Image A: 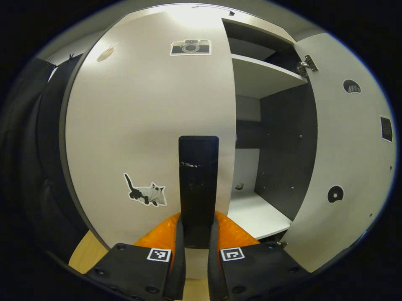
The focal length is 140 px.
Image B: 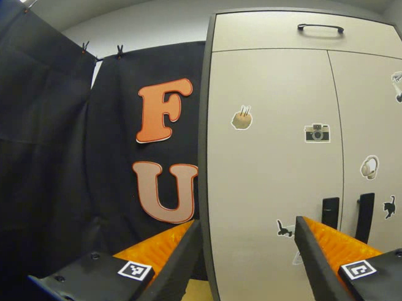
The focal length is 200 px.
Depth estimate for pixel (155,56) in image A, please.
Roughly 11.4 cm from the viewpoint.

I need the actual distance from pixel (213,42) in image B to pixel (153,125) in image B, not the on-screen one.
About 57.6 cm.

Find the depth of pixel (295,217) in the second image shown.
Roughly 31.6 cm from the viewpoint.

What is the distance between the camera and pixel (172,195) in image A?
Maybe 14.9 cm.

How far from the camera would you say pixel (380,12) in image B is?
Somewhere near 100.3 cm.

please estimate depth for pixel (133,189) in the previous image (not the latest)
Estimated at 14.2 cm.

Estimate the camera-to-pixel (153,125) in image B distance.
Looks like 89.3 cm.

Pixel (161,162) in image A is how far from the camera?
About 14.0 cm.

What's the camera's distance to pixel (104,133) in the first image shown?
12.3 cm or so.

